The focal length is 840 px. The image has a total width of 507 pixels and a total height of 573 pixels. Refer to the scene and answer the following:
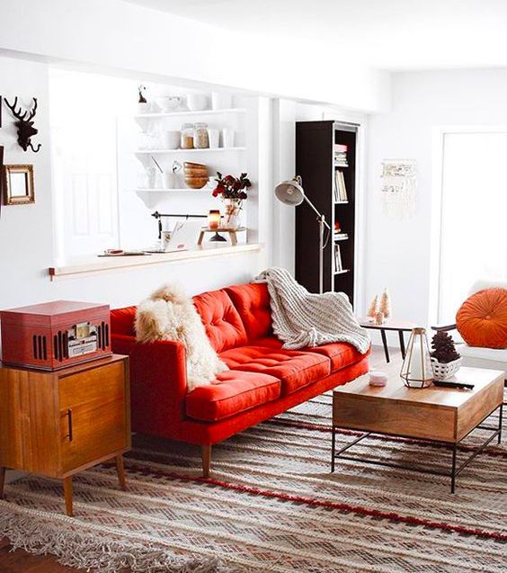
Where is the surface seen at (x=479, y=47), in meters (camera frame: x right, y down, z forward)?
(1.65, -1.75, 6.11)

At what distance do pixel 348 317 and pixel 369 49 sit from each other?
6.74ft

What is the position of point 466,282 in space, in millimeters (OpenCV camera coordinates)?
(1972, -42, 7727)

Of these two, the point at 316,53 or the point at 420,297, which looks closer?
the point at 316,53

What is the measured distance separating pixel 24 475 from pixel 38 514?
0.55 m

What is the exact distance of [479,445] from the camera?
4.71 m

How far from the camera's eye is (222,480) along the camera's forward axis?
4188 mm

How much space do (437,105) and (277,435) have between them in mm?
3861

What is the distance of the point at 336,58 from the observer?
6684mm

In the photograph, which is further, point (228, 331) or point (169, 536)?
point (228, 331)

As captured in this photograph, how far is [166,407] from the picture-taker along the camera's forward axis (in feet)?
14.1

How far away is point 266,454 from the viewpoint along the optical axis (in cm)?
459

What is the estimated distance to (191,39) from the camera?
520cm

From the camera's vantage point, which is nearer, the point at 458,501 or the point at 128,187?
the point at 458,501

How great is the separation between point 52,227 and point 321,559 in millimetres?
2226

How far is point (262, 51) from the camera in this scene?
5.90 m

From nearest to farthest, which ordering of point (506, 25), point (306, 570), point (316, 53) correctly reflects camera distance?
point (306, 570) → point (506, 25) → point (316, 53)

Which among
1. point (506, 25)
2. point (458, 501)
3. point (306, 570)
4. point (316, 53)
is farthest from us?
point (316, 53)

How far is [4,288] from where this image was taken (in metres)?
4.18

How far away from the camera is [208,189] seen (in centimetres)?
675

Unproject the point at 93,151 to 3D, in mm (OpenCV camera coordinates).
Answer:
(-1501, -1269, 7871)

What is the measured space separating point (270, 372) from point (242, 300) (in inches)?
38.4

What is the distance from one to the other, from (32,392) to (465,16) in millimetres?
3351
